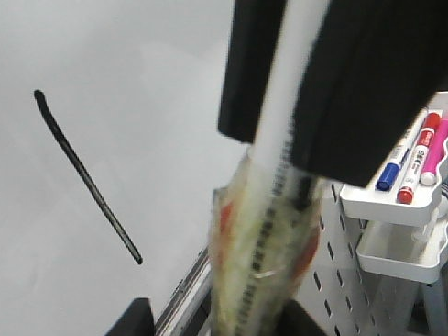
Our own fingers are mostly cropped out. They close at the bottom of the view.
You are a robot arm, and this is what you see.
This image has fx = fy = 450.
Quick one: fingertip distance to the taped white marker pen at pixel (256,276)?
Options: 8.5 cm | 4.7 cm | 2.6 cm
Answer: 2.6 cm
